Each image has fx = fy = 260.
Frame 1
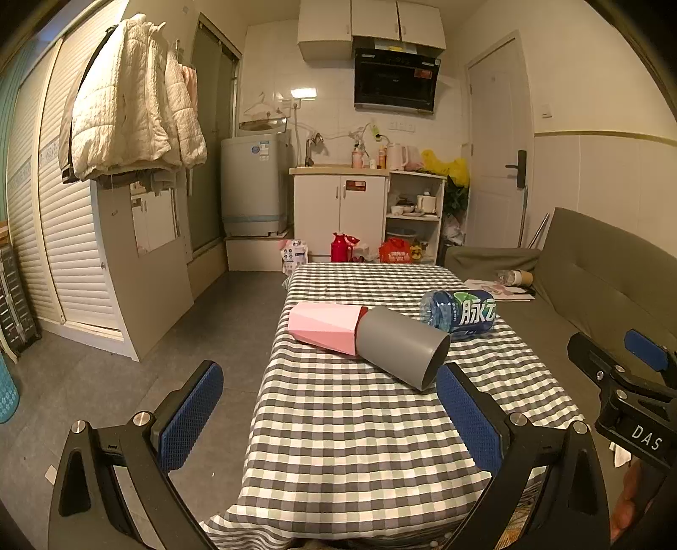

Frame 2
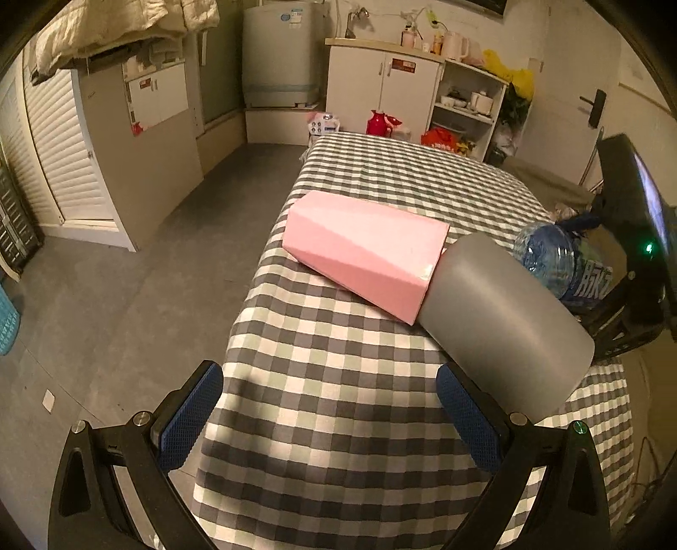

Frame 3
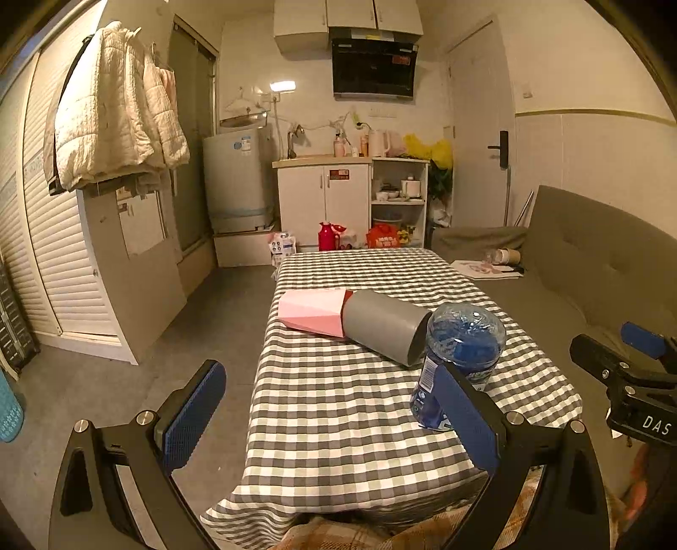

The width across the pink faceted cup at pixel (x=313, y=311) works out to 2.3 inches.
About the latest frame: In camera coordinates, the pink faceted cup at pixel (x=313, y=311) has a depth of 13.0 inches.
